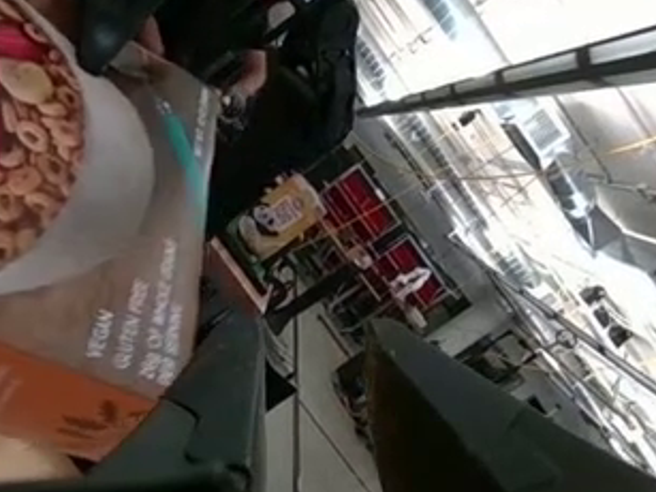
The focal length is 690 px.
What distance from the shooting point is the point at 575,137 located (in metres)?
5.007

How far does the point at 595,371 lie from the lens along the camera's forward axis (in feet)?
17.038

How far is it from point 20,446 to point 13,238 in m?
0.425

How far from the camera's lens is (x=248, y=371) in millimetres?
82

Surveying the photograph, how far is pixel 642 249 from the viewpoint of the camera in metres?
5.033

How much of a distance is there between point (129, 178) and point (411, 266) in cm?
489.0

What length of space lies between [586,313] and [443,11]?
7.687 ft

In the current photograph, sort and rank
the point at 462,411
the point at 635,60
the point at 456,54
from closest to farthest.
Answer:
1. the point at 462,411
2. the point at 635,60
3. the point at 456,54

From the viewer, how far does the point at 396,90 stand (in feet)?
16.124

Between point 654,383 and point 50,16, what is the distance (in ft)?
17.899

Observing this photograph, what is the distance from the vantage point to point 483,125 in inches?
199.08

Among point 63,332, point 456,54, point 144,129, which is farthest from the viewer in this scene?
point 456,54

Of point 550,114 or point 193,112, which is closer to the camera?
point 193,112

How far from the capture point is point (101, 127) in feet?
0.984

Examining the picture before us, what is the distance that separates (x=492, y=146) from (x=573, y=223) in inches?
30.84

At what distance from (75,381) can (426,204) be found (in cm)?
497.6

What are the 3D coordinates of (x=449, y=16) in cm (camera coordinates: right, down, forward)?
(79.0, -152.1, 468.3)

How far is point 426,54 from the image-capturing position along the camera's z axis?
4823mm

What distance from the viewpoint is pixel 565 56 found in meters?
3.115

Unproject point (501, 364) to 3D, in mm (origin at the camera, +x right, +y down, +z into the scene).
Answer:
(1235, 861, 5207)

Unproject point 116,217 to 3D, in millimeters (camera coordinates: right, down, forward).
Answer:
(-90, -12, 286)

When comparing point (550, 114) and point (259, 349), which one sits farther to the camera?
point (550, 114)

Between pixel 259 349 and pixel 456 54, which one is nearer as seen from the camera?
pixel 259 349
